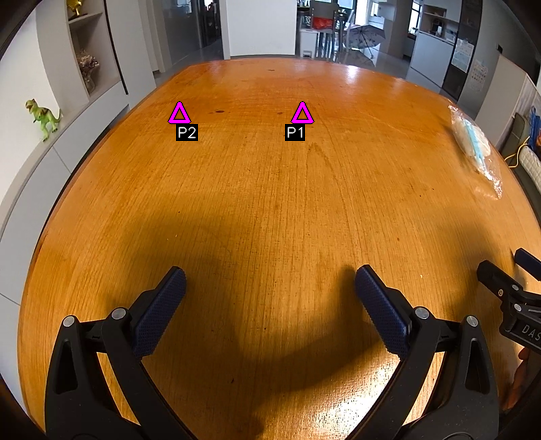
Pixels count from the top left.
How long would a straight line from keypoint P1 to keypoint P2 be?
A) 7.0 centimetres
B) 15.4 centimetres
B
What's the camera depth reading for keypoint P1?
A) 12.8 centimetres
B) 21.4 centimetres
B
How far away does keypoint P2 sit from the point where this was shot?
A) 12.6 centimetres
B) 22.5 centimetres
B
